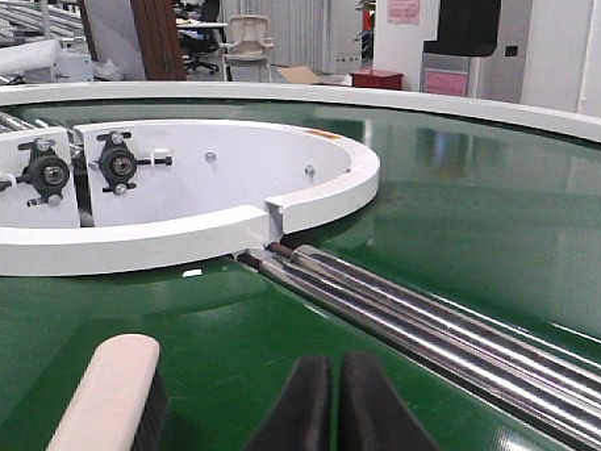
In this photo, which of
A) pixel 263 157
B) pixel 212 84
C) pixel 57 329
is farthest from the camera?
pixel 212 84

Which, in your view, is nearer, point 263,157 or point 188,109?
point 263,157

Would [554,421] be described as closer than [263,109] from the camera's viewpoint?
Yes

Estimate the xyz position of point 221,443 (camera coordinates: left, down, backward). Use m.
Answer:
(0.046, 0.129, -0.384)

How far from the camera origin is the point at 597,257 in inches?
25.96

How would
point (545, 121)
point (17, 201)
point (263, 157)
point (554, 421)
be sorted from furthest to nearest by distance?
point (545, 121)
point (263, 157)
point (17, 201)
point (554, 421)

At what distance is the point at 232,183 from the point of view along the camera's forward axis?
1.148 metres

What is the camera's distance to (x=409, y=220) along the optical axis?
0.776 m

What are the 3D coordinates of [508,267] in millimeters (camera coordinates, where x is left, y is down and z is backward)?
(-206, 42, -635)

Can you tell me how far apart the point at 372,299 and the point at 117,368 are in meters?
0.269

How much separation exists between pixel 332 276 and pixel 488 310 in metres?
0.150

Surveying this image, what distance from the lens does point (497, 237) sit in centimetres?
71.9

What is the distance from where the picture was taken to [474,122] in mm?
1376

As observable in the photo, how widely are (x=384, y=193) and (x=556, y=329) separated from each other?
40.5 cm

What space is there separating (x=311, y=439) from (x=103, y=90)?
64.01 inches

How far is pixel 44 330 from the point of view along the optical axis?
0.516 m

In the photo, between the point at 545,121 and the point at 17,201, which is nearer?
the point at 17,201

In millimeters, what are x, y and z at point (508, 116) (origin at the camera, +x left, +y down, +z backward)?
(-440, -232, -1367)

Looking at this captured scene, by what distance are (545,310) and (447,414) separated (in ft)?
0.611

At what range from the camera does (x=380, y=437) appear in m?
0.086

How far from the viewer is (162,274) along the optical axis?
2.024 feet

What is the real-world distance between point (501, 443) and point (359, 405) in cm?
32.2

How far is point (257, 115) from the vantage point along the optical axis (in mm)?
1472
